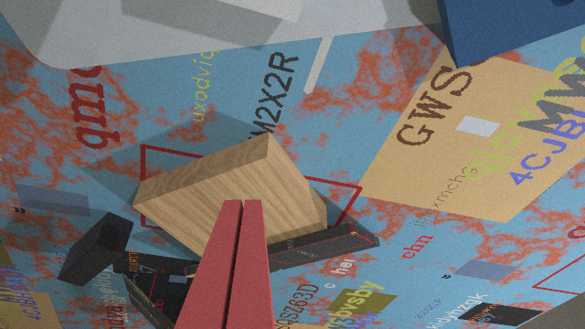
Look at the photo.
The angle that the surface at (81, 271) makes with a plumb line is 90°.
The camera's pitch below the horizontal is 43°.
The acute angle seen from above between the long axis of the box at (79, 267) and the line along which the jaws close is 45°.
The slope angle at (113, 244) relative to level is 90°.
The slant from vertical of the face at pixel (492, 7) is 90°.
